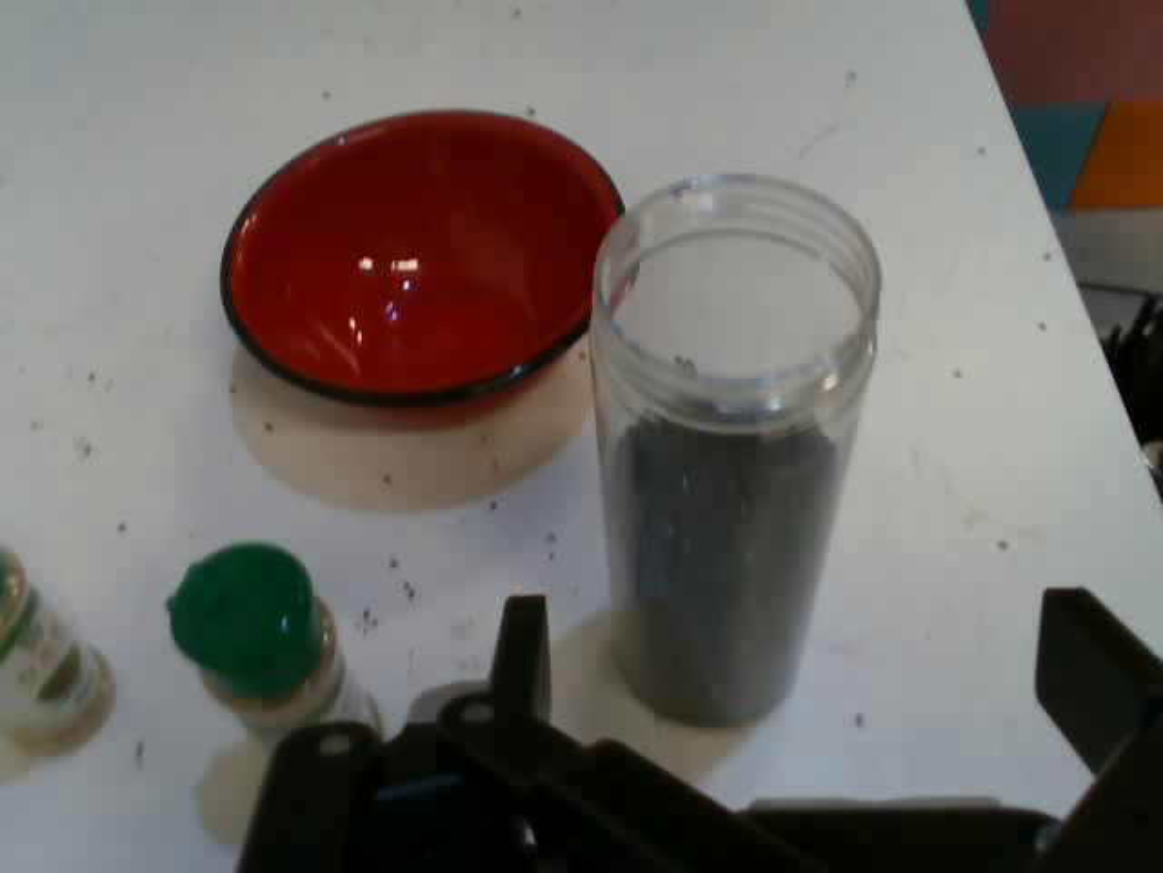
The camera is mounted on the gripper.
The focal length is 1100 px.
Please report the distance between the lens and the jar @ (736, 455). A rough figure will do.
23cm
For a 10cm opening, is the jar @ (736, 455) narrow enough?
yep
